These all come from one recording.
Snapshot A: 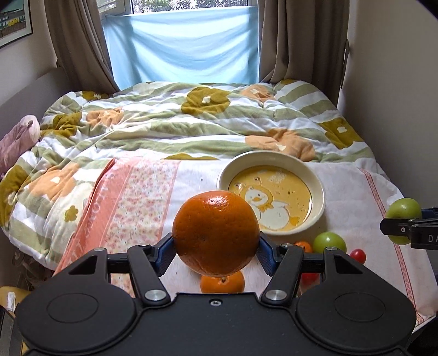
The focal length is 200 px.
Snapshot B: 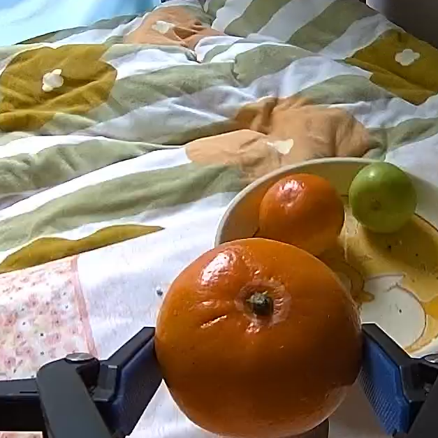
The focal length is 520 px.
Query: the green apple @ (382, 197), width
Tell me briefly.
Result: Just about 53 mm.
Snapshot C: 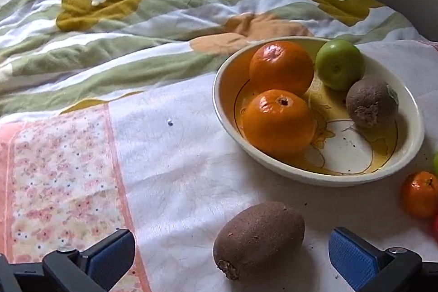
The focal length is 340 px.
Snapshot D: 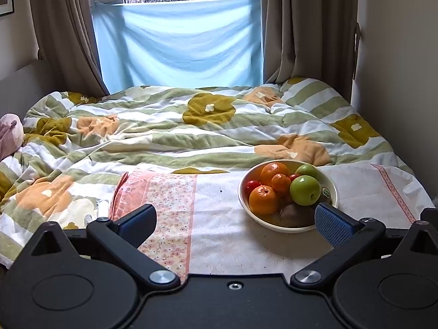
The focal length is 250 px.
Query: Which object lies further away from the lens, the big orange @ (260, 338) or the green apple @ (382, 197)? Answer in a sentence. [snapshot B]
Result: The green apple is the farther one.
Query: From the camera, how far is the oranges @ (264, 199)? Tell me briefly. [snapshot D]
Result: Close to 435 mm.
